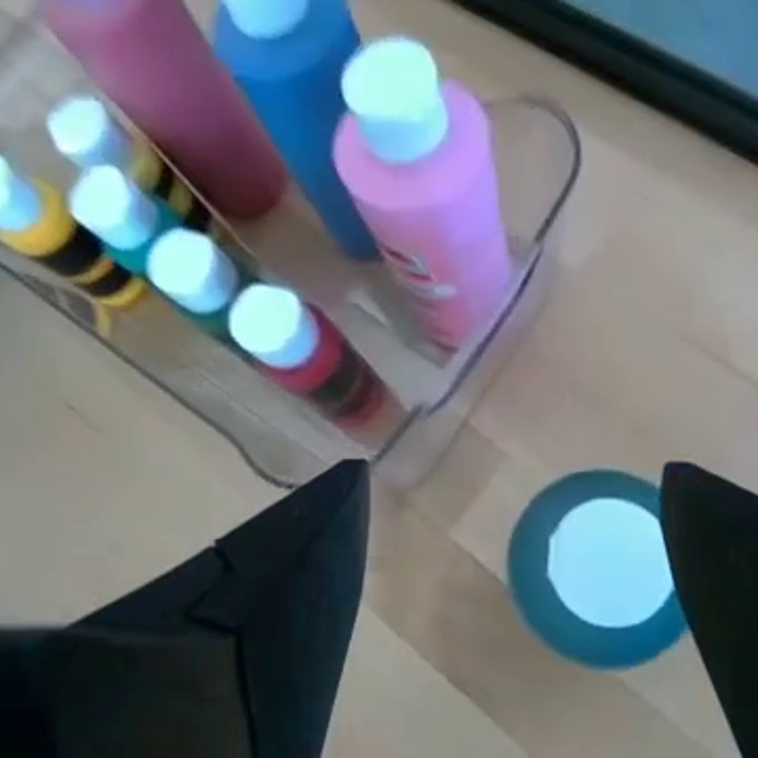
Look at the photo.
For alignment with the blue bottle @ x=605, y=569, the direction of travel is right.
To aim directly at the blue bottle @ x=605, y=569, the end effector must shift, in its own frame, down.
